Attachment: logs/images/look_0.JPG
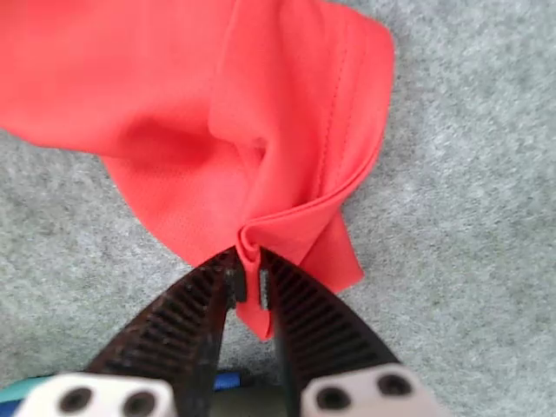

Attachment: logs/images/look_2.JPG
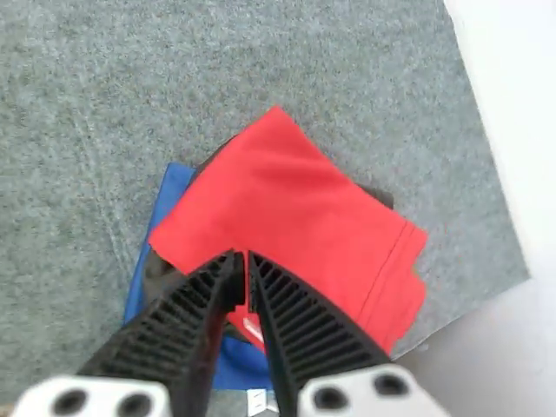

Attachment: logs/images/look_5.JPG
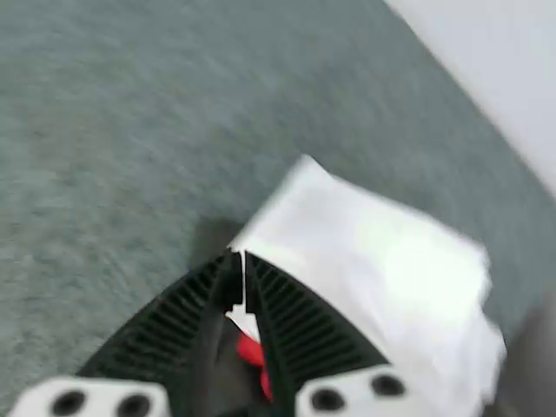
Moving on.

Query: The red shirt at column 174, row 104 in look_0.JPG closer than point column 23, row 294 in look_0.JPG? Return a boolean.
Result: True
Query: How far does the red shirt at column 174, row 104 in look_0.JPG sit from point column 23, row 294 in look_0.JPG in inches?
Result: 5.3in.
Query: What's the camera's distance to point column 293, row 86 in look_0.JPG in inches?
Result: 5.3in.
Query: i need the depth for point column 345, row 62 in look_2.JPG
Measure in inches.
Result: 14.8in.
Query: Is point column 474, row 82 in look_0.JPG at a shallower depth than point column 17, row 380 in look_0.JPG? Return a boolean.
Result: True
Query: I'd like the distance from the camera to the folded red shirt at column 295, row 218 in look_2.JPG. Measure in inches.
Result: 10.6in.
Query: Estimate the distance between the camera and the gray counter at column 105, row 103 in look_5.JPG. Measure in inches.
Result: 14.5in.
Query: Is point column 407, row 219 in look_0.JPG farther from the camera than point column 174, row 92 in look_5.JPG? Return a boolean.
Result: False
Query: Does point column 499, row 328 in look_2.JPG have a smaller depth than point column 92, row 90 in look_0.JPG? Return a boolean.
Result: False
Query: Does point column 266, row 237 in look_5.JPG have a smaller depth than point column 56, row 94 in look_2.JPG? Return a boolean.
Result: False
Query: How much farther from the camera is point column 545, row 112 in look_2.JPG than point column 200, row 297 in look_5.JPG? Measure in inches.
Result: 11.3in.
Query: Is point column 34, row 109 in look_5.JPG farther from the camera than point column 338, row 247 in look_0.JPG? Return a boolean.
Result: True
